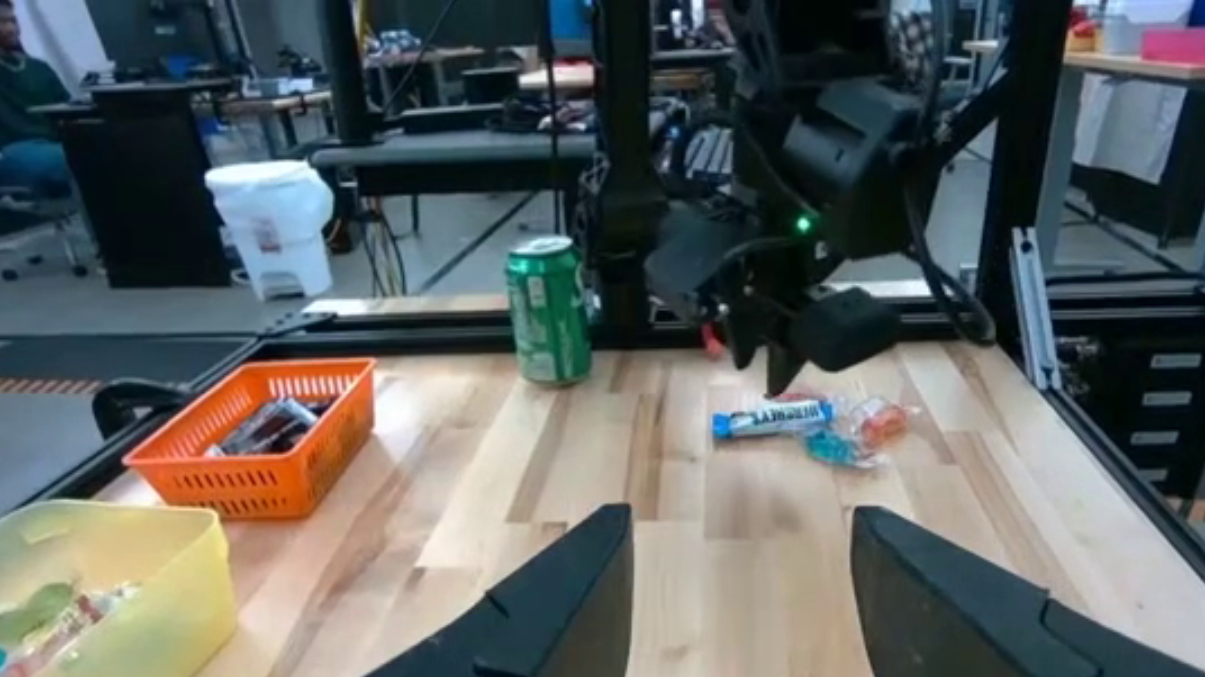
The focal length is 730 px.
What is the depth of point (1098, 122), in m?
3.576
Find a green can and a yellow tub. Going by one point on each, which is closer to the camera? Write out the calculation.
Green can: at (545, 266), depth ~ 60.0 cm
Yellow tub: at (100, 545), depth ~ 40.2 cm
Depths: 40.2 < 60.0
Answer: yellow tub
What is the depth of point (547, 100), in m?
1.164
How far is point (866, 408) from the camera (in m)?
0.579
